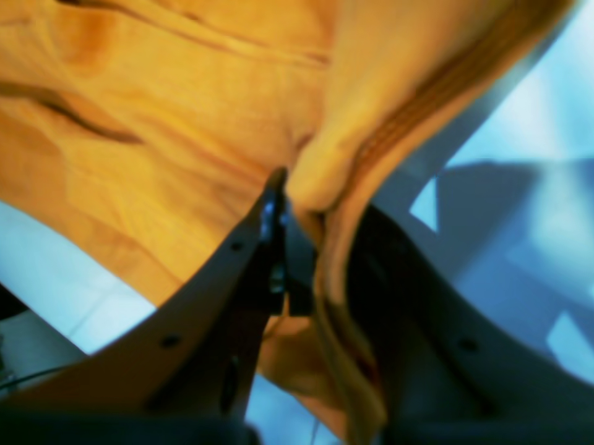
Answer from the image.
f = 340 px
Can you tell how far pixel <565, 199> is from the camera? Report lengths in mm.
80

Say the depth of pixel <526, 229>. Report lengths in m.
0.087

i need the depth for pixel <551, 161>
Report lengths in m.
0.080

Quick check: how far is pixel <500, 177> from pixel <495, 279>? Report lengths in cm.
2.9

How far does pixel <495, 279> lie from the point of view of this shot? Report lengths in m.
0.094

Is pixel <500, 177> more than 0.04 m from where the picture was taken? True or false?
True.

